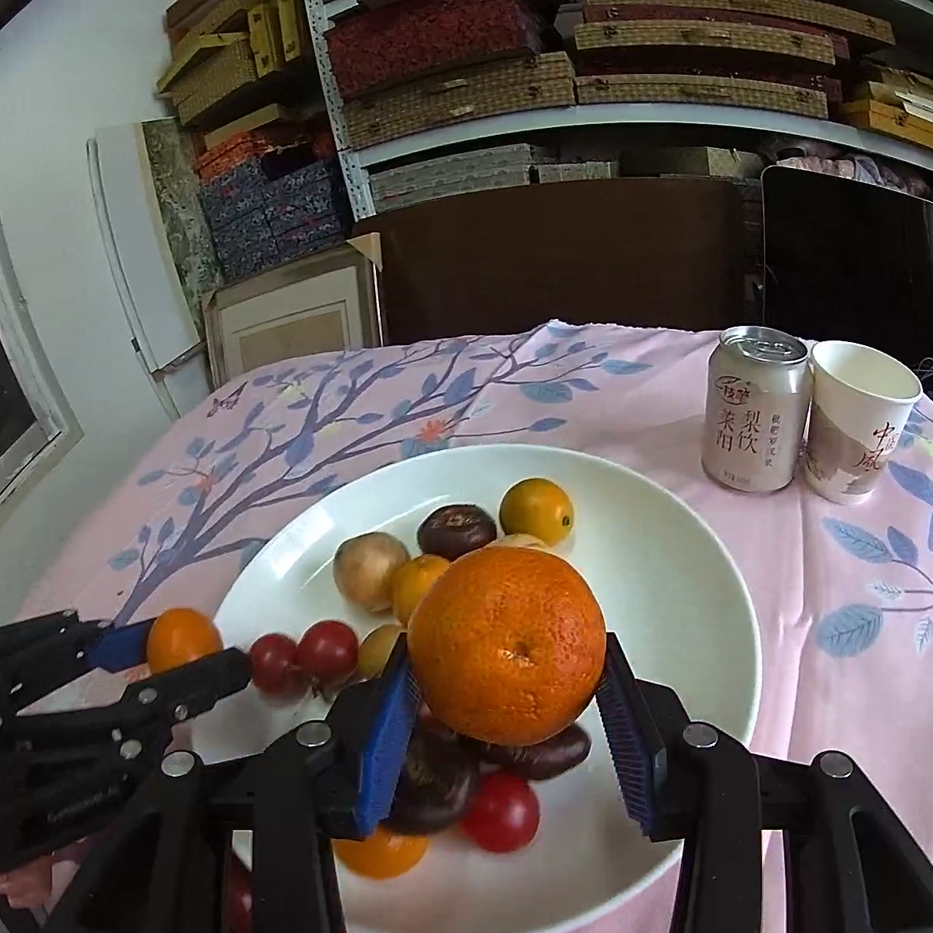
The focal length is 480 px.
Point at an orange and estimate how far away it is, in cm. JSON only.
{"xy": [508, 634], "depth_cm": 9.5}
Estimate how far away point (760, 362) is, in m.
0.217
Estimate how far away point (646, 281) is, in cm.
88.1
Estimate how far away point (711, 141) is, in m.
0.712
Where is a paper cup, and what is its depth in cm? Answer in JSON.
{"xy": [867, 394], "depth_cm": 18.6}
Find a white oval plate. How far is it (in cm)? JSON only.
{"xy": [670, 592], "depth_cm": 21.0}
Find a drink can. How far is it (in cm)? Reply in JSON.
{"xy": [756, 367], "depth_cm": 21.9}
